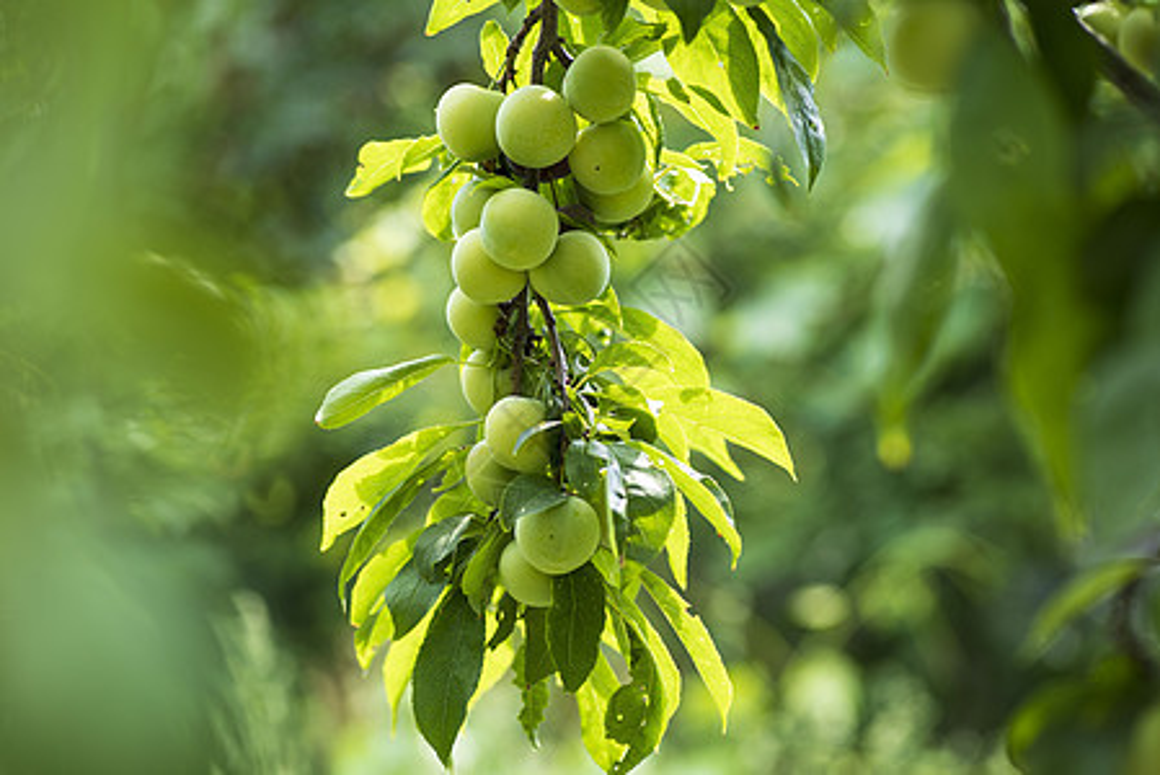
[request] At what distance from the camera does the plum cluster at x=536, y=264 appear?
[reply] 683 millimetres
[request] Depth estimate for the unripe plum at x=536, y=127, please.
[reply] 668 millimetres
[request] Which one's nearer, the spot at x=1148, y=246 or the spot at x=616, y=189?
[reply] the spot at x=1148, y=246
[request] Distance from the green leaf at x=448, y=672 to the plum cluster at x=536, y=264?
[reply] 157 millimetres
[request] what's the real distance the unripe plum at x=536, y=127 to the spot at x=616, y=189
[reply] 41 millimetres
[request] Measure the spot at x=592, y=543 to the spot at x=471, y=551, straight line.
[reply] 64 millimetres
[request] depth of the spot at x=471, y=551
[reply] 698 millimetres
